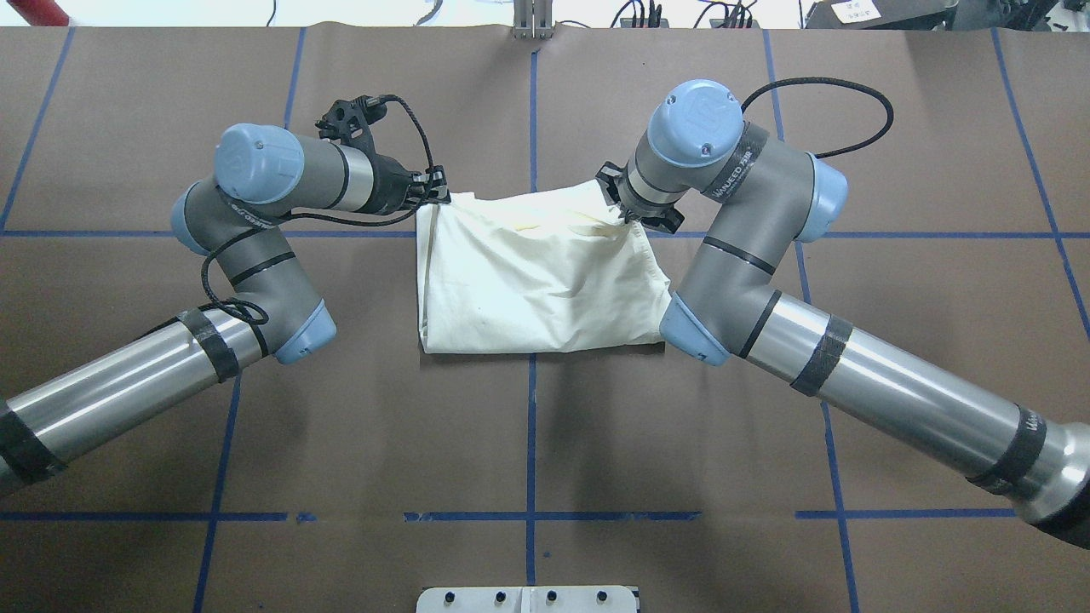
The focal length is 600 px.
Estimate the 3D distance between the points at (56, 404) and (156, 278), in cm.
38.6
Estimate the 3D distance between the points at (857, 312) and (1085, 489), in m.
0.422
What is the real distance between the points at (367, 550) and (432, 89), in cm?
71.0
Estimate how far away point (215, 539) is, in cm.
74.0
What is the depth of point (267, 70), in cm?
100.2
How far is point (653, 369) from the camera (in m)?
0.827
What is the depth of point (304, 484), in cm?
76.5
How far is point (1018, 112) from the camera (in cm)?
98.4
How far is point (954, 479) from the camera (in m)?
0.783
